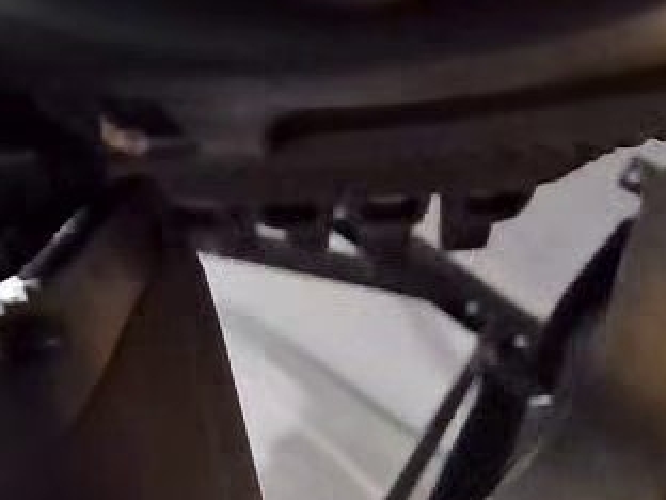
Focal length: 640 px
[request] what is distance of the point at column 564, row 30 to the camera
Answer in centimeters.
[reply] approx. 5.6 cm
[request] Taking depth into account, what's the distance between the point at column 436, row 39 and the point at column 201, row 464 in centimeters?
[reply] approx. 5.1 cm
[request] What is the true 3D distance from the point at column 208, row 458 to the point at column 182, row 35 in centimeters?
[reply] approx. 4.6 cm
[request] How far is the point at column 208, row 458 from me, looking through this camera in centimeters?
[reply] approx. 7.3 cm
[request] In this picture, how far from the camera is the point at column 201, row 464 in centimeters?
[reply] approx. 7.1 cm
